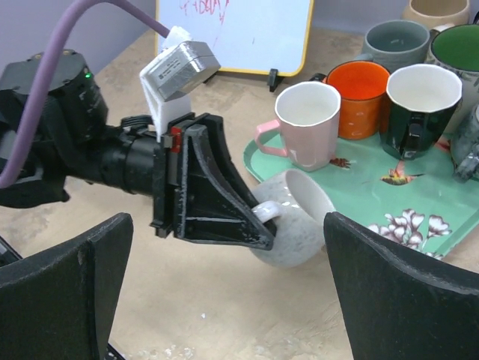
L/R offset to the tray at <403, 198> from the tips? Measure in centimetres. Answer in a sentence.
The lateral shift required before the jaws line up with the tray is 23.3 cm to the right.
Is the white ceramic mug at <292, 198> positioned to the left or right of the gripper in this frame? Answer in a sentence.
Measured against the claw, the white ceramic mug at <292, 198> lies right.
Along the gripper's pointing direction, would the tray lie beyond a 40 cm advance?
No.
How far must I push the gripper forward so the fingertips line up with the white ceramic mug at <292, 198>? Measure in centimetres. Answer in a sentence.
The approach depth from the fingertips to the white ceramic mug at <292, 198> is about 10.0 cm.
